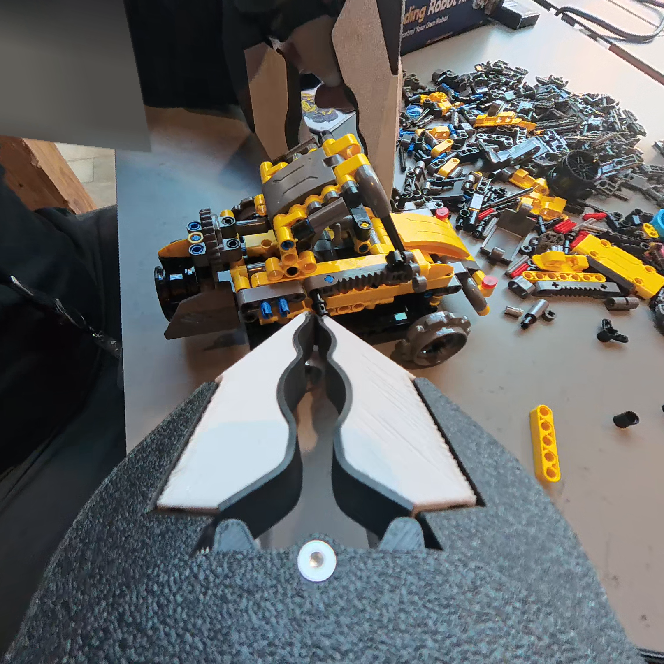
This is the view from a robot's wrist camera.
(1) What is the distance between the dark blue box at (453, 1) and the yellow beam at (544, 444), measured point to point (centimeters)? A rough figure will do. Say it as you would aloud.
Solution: Forty-nine centimetres.
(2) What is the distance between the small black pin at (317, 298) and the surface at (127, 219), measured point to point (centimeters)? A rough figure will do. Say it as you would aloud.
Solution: Nineteen centimetres.
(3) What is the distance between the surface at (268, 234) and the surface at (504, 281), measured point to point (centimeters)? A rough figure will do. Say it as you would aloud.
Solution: Seventeen centimetres.
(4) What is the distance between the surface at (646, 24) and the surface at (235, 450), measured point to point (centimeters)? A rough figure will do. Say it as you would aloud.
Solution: Seventy-five centimetres.
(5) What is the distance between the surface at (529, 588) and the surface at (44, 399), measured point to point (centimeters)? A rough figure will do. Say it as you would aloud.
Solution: Thirty-two centimetres.
